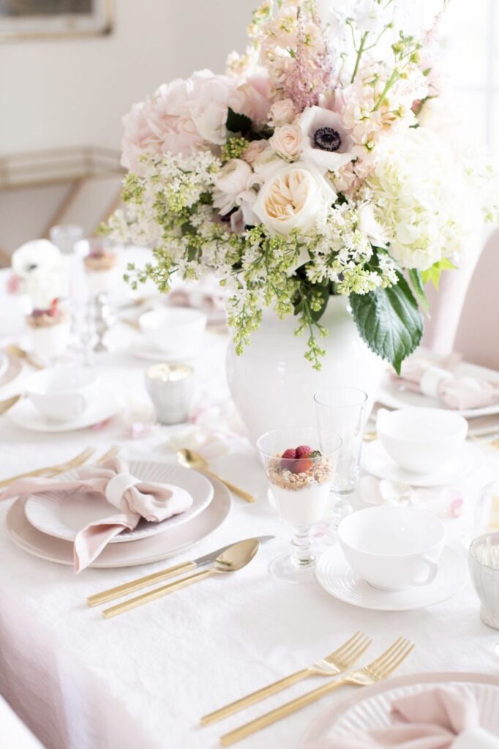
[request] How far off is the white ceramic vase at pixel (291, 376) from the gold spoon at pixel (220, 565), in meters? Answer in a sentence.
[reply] It's about 0.28 metres.
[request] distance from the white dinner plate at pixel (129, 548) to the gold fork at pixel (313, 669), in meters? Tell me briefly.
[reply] Somewhere around 0.32 metres.
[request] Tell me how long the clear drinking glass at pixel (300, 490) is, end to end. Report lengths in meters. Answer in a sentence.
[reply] It's about 0.17 metres long.
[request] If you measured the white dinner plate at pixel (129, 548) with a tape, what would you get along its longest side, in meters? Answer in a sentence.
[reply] It comes to about 0.24 metres.
